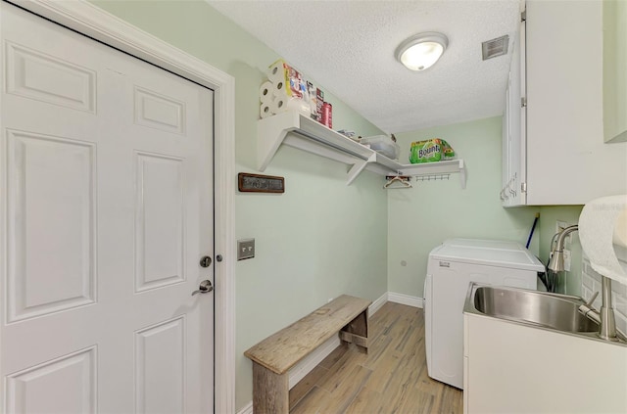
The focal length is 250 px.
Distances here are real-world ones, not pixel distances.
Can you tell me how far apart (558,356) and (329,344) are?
172 centimetres

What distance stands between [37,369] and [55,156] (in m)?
0.77

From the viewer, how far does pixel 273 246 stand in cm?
171

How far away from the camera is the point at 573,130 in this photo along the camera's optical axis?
37.5 inches

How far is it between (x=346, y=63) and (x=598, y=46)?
52.3 inches

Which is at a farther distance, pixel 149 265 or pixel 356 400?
pixel 356 400

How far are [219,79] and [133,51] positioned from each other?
0.39m

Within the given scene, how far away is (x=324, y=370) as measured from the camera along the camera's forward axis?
2068mm

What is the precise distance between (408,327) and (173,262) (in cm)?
259

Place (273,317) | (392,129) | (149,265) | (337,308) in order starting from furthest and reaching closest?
1. (392,129)
2. (337,308)
3. (273,317)
4. (149,265)

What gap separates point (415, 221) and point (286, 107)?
2.60 metres

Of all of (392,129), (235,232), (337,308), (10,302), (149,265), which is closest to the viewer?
(10,302)

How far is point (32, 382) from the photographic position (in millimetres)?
874

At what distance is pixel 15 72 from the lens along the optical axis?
835 millimetres

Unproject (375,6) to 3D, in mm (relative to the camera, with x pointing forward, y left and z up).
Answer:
(1321, -335, 1081)

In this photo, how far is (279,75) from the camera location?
150cm

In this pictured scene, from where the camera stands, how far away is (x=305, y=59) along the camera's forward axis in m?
1.81

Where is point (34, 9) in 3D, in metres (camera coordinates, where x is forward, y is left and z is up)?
(0.84, 0.96, 0.68)

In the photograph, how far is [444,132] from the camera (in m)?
3.19

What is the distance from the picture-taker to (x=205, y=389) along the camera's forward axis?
4.54 ft

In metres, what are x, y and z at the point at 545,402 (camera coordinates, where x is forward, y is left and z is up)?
(0.95, -0.89, -0.76)

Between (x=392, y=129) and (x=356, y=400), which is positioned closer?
(x=356, y=400)

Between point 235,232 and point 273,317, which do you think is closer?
point 235,232
